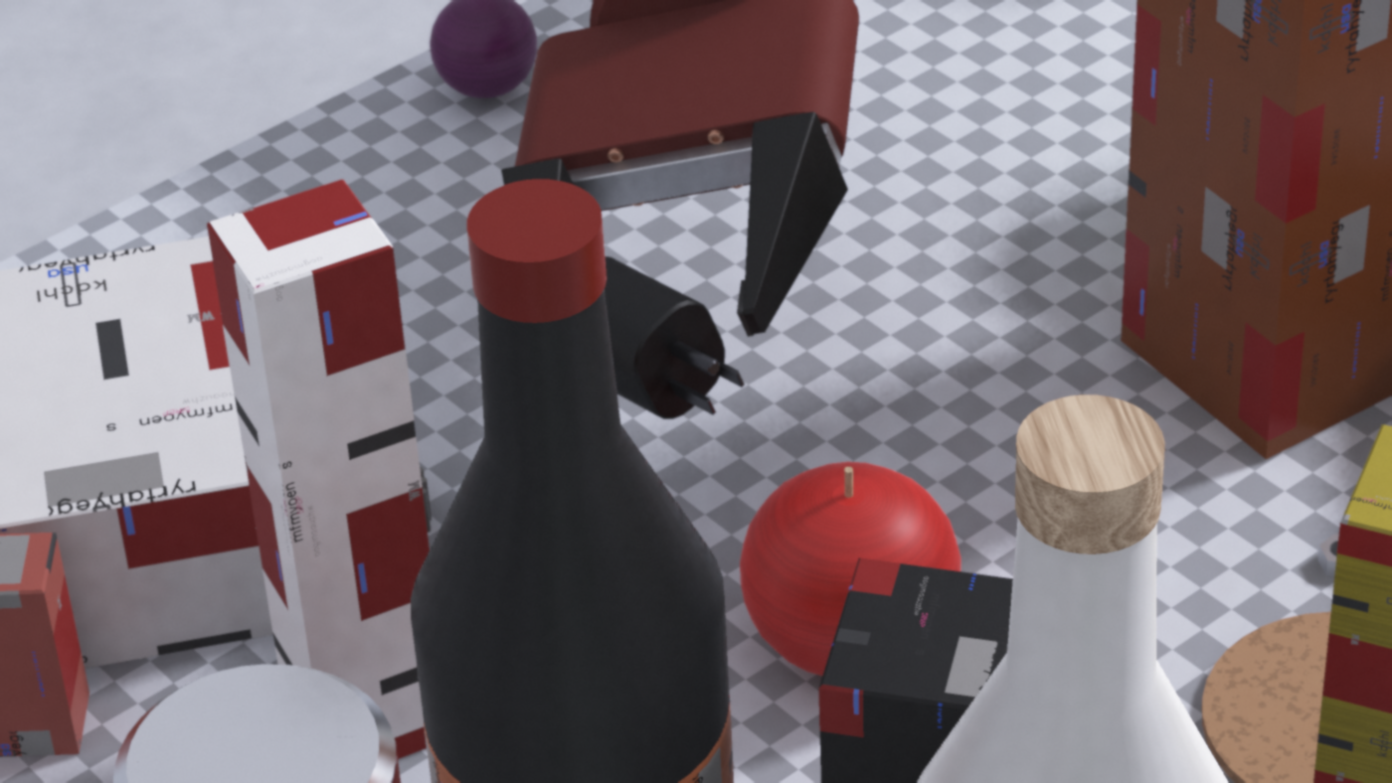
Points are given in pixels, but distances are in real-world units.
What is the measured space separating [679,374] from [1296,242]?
0.649 feet

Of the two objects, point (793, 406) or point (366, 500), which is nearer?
point (366, 500)

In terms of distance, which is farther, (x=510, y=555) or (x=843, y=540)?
(x=843, y=540)

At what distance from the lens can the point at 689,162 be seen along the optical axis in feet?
3.745

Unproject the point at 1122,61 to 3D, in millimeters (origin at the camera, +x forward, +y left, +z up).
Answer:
(1347, -160, 124)

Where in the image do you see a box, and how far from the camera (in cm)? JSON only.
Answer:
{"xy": [130, 448], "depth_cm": 110.2}

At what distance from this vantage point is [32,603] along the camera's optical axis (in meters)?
1.051

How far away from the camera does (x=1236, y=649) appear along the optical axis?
43.38 inches

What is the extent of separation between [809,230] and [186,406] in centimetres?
20.1

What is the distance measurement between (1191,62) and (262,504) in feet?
1.054

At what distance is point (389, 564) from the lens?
3.399 ft

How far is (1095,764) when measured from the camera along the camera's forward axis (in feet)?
2.498

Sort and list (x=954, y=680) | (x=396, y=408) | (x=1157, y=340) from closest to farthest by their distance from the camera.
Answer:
(x=954, y=680) < (x=396, y=408) < (x=1157, y=340)

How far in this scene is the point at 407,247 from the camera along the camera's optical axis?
1.278 meters

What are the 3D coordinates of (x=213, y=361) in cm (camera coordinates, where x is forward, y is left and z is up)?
(113.2, 15.2, 1.0)

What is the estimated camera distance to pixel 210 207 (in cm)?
130.1

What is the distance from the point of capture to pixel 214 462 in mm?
1095

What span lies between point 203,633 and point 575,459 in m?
0.333
